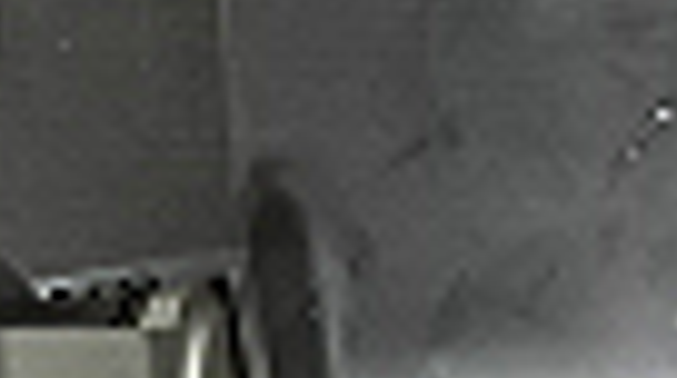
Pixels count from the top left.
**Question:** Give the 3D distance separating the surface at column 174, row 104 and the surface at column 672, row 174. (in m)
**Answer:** approx 0.250 m

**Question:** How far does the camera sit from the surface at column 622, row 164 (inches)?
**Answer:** Its depth is about 15.5 in.

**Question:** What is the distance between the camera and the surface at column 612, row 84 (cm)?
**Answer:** Somewhere near 40.2 cm.

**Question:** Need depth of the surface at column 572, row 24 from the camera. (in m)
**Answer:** Approximately 0.410 m.

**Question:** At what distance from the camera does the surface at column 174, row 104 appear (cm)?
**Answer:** I'd estimate 48.0 cm.

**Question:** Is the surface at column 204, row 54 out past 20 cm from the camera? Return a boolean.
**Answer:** True

